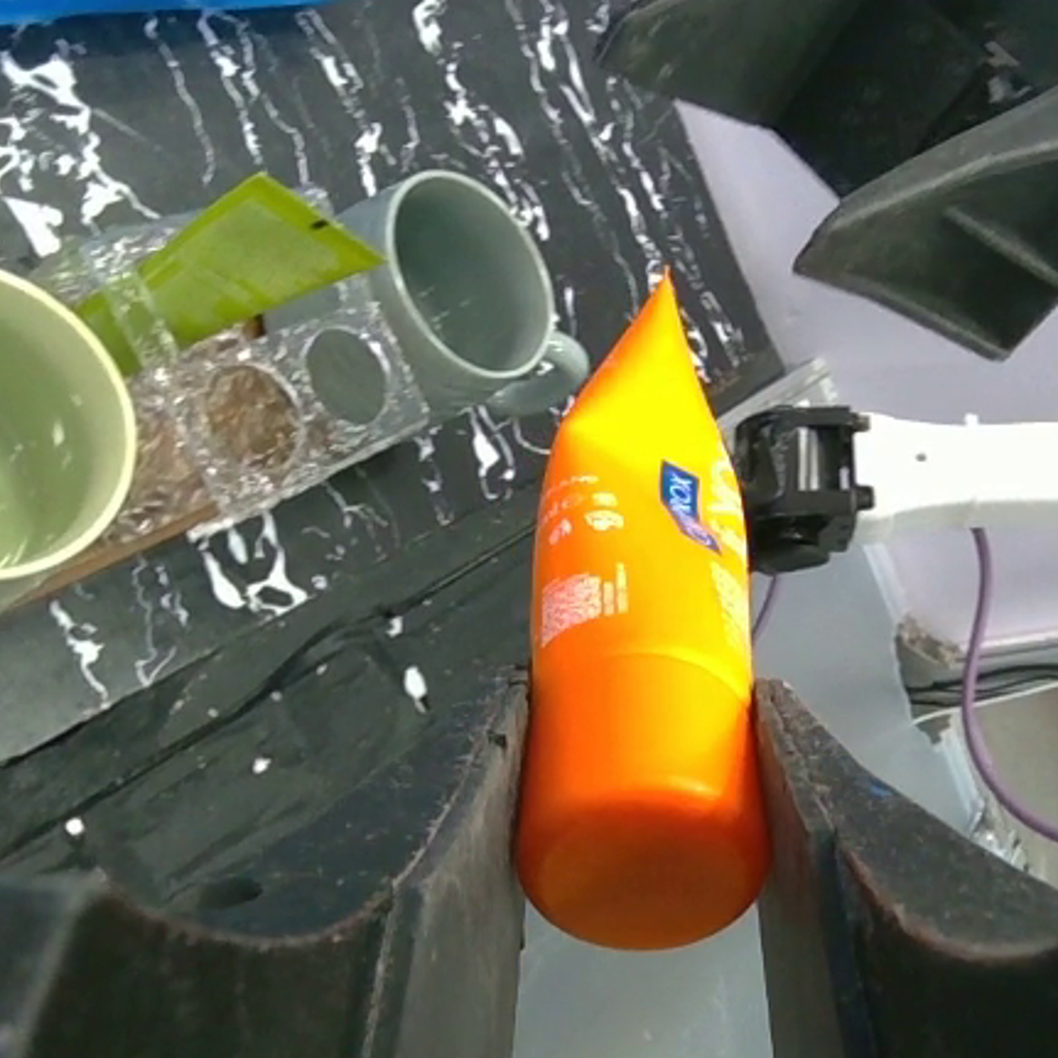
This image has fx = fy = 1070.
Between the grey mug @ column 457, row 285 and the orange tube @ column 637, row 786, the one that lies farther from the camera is the grey mug.
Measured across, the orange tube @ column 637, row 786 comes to 29 mm.
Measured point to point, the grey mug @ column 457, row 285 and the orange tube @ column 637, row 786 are 428 mm apart.
